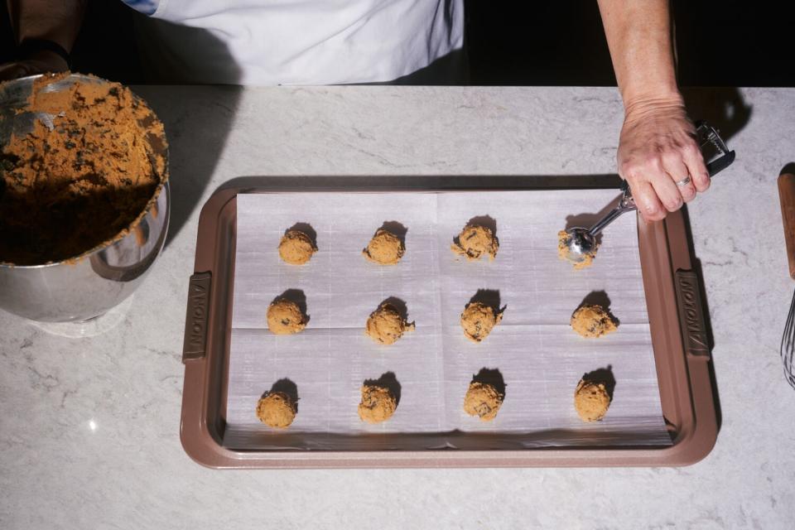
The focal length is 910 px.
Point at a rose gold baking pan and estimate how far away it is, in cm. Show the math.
Position in the image: (470, 449)
Opposite edges: (185, 345), (710, 358)
Span in the image = sqrt((710 - 185)^2 + (358 - 345)^2) = 525 px
Real span: about 47.2 cm
Distance from the camera = focal length * real span / span in the image = 910 * 47.2 / 525 = 81.8 cm
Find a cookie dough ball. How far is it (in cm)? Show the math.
Position in the image: (387, 325)
Opposite edges: (367, 325), (413, 324)
Span in the image = sqrt((413 - 367)^2 + (325 - 324)^2) = 46 px
Real span: about 4.2 cm
Distance from the camera = focal length * real span / span in the image = 910 * 4.2 / 46 = 83.1 cm
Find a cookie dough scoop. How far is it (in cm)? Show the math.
Position in the image: (626, 202)
Opposite edges: (561, 255), (722, 139)
Span in the image = sqrt((722 - 561)^2 + (255 - 139)^2) = 198 px
Real span: about 18.4 cm
Distance from the camera = focal length * real span / span in the image = 910 * 18.4 / 198 = 84.6 cm
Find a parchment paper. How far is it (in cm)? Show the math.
Position in the image: (436, 315)
Opposite edges: (234, 299), (648, 335)
Span in the image = sqrt((648 - 234)^2 + (335 - 299)^2) = 416 px
Real span: about 38.3 cm
Distance from the camera = focal length * real span / span in the image = 910 * 38.3 / 416 = 83.8 cm
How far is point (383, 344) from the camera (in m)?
0.828
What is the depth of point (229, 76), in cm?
96.7
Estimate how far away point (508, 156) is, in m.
0.919
